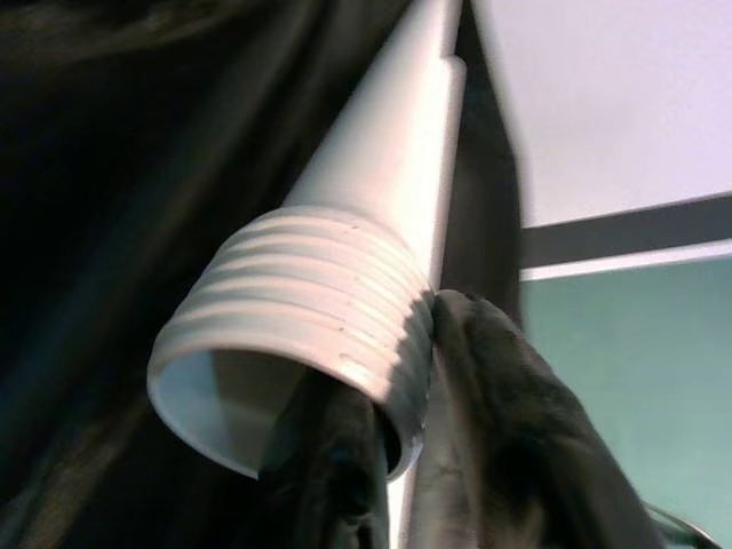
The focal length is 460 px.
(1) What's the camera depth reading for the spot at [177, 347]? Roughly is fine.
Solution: It's roughly 7cm from the lens.
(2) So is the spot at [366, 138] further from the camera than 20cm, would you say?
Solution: no
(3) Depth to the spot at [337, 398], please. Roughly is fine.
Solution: It's about 6cm away.
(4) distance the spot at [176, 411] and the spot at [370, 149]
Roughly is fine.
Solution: I get 7cm.
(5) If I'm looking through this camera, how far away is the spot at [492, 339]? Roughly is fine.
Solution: Roughly 7cm from the viewpoint.
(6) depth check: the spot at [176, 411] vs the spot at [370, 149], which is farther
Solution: Probably the spot at [370, 149].
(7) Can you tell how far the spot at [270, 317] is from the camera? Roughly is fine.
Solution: Depth: 7cm.
